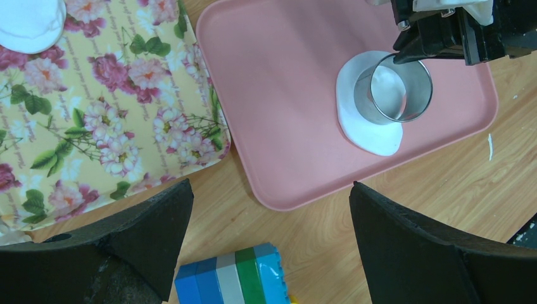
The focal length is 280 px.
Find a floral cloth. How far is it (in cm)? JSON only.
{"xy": [95, 126], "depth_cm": 26.0}
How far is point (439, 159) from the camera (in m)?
0.324
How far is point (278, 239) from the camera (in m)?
0.296
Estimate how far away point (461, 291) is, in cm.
6.3
